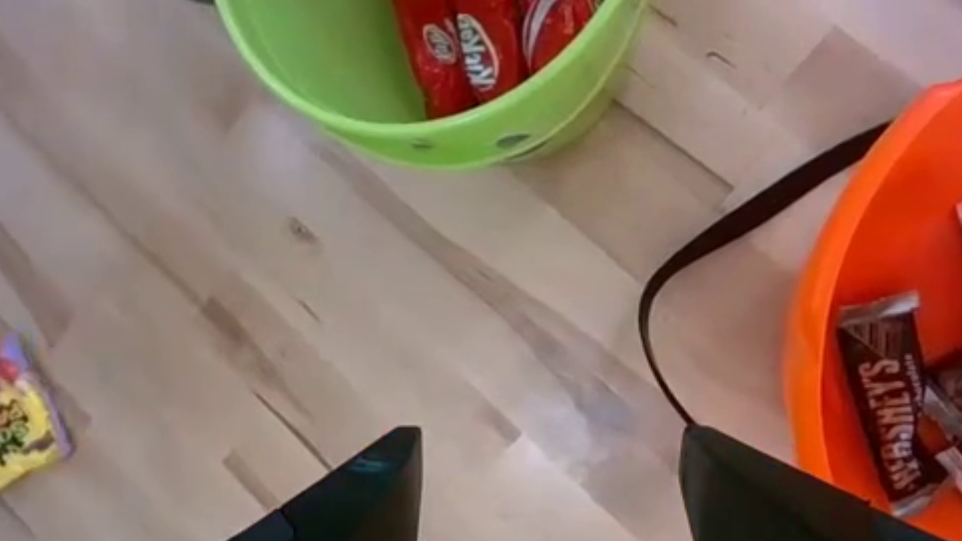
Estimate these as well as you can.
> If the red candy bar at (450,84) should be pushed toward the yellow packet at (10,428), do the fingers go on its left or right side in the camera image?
right
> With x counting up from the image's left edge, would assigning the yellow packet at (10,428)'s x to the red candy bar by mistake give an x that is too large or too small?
too small
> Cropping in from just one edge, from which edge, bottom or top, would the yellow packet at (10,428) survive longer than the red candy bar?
top
